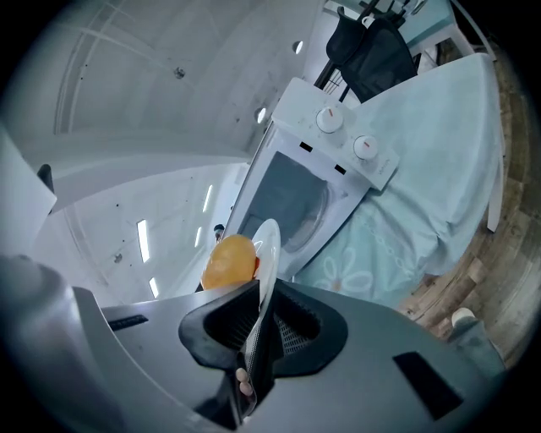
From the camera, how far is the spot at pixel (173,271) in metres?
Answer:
About 3.690 meters.
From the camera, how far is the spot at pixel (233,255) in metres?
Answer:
About 0.128 meters.
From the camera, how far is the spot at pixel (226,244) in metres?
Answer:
About 0.132 meters.
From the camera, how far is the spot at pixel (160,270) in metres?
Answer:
About 3.137 meters.
